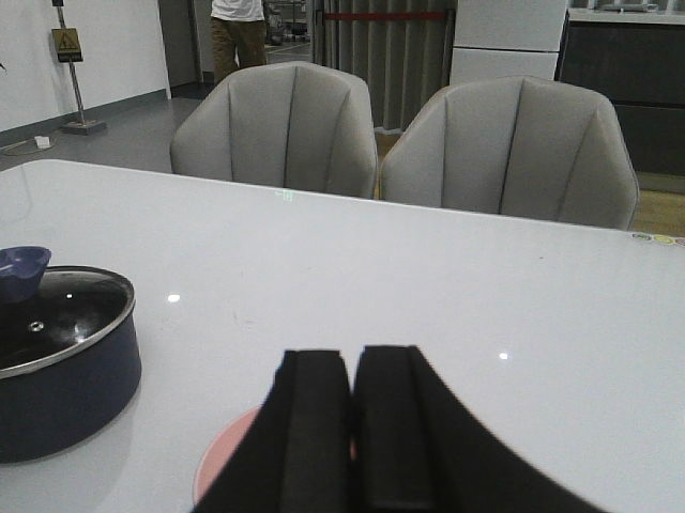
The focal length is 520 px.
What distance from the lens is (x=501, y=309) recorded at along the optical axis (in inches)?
23.79

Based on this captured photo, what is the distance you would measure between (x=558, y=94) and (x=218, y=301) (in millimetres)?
779

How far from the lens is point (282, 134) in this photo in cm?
119.8

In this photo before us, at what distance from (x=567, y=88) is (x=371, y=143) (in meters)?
0.394

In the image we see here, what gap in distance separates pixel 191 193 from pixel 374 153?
36.9cm

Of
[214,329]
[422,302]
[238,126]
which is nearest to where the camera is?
[214,329]

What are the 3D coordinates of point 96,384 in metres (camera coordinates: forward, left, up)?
(0.394, 0.186, -0.103)

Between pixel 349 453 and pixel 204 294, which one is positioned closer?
pixel 349 453

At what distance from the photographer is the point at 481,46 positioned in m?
2.683

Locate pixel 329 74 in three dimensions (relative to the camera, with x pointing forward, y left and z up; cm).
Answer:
(116.8, 3.9, 38.2)

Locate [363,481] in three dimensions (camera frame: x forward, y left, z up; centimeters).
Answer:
(7.8, -0.2, -3.5)

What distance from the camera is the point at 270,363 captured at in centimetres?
51.8

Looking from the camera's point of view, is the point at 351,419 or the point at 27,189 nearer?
the point at 351,419

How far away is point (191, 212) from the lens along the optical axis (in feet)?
2.800

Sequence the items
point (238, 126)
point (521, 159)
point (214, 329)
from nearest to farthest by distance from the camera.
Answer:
point (214, 329) → point (521, 159) → point (238, 126)

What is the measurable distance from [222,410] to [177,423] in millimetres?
38

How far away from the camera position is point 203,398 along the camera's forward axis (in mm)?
477

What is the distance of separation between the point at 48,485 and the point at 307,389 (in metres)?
0.398

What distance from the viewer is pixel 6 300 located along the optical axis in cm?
41.5

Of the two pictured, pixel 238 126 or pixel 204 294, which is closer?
pixel 204 294

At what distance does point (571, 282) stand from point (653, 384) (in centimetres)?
18.1

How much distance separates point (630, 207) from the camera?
89.9 cm

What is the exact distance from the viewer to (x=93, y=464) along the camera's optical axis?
0.412 m
